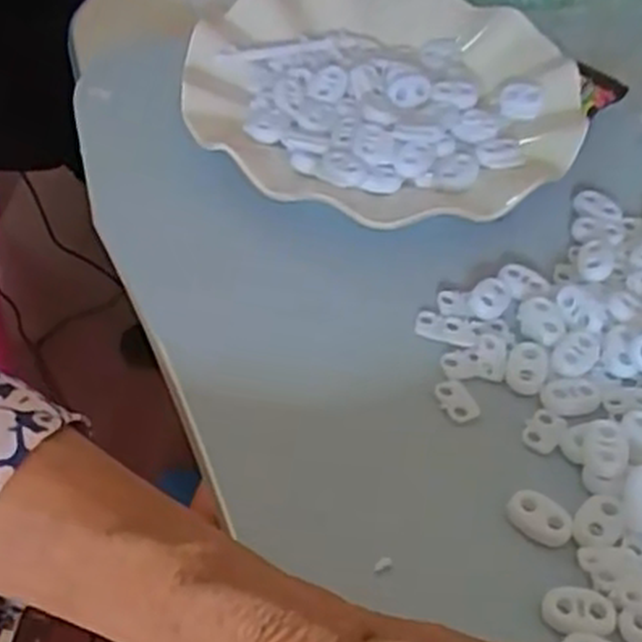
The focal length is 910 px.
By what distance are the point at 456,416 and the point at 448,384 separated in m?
0.014

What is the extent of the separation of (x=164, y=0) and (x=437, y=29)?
0.286m

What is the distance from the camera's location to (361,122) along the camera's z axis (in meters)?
0.415

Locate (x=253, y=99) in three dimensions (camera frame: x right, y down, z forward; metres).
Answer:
(-0.032, -0.103, 0.429)

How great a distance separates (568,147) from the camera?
41.0 centimetres

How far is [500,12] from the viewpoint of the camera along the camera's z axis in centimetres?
47.9

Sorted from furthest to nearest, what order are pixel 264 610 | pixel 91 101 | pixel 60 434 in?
pixel 91 101 > pixel 60 434 > pixel 264 610

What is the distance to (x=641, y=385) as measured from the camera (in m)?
0.349

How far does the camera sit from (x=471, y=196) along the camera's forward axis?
1.287ft

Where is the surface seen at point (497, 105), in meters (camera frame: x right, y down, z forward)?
(0.084, -0.102, 0.446)

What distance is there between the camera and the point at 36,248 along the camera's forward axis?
133.1 cm

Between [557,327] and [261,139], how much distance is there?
0.502 feet

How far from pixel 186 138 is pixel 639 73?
0.761ft

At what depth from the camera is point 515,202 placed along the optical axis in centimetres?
39.1

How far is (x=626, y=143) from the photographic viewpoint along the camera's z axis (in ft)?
1.464

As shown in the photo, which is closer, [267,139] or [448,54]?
[267,139]

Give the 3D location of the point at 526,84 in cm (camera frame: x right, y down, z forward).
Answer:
(9.8, -11.2, 44.7)

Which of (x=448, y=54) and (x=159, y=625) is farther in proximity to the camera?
(x=448, y=54)

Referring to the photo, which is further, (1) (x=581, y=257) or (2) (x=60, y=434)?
(1) (x=581, y=257)

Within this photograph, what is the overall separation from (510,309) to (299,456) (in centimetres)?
10.4

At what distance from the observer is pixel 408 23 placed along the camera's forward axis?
1.581 ft

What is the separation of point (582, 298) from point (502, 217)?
4.9 cm

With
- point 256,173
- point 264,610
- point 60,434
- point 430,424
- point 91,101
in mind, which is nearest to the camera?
point 264,610
